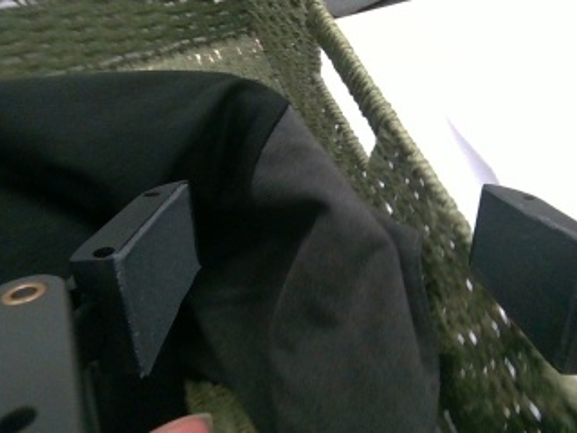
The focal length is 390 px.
Between the green woven basket located at (430, 224) and pixel (493, 148), the one lying at greater depth is pixel (493, 148).
Of pixel (231, 60) and pixel (523, 320), the one with the larger depth is pixel (231, 60).
The distance between the camera and pixel (65, 246) comes out to 13.8 cm.
Between pixel (114, 20) and pixel (157, 152), the nearer to the camera turns out to be pixel (157, 152).
Pixel (502, 27) is at a depth of 35.9 cm.
Measured in 3D, the distance from the green woven basket located at (430, 224) to pixel (231, 60) is 24.2 cm.
